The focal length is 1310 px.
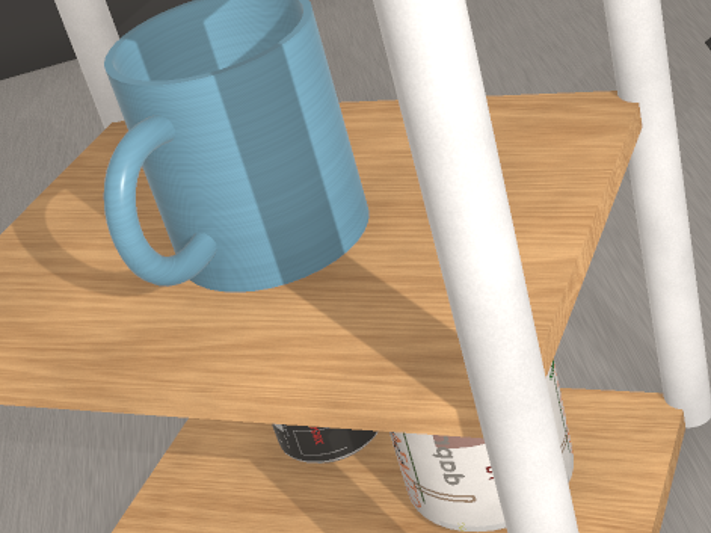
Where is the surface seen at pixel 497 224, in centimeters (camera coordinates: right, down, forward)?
(3.6, -1.1, 33.1)

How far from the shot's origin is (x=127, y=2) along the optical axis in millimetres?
1156

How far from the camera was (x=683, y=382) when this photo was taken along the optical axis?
58.3 cm

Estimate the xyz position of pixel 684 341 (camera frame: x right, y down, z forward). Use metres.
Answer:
(0.144, 0.033, 0.570)

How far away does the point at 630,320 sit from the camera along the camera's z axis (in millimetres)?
672

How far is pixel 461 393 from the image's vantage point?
388 millimetres

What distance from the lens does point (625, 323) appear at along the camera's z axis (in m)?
0.671

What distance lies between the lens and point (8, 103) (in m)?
1.128

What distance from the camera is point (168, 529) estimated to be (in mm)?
612

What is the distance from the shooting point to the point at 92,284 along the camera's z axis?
494mm

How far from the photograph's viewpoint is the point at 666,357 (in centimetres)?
57.9

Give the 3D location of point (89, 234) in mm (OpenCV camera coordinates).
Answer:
(-106, -13, 528)
